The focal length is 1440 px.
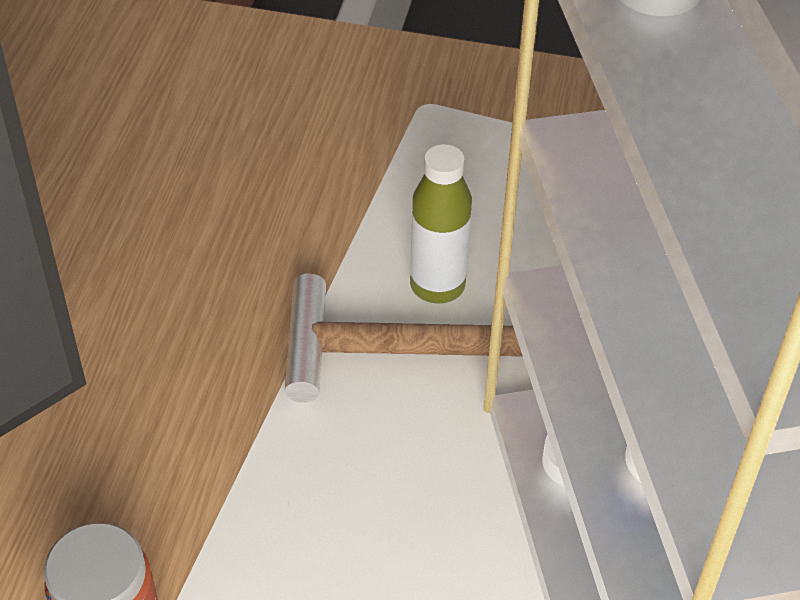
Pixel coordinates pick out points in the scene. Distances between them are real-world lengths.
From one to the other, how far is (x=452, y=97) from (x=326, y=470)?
43.1cm

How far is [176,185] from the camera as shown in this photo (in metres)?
1.273

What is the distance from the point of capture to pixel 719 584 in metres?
0.683

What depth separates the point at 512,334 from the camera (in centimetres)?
113.6

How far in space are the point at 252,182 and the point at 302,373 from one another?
0.241 metres

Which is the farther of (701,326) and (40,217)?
(40,217)

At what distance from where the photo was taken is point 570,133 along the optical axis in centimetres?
88.2

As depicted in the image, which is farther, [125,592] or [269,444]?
[269,444]

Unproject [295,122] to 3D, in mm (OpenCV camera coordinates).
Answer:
(-96, -163, 1327)

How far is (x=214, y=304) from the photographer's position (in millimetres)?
1185

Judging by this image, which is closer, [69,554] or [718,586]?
[718,586]

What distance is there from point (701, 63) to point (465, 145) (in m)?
0.609

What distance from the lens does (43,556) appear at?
1.031 metres

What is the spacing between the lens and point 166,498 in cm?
106.4

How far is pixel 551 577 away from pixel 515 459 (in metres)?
0.100

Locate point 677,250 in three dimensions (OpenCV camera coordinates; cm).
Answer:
(12.2, -2.2, 63.3)

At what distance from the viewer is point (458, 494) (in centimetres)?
106.9

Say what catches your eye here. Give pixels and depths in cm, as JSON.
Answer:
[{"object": "hammer", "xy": [368, 338], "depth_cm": 113.4}]
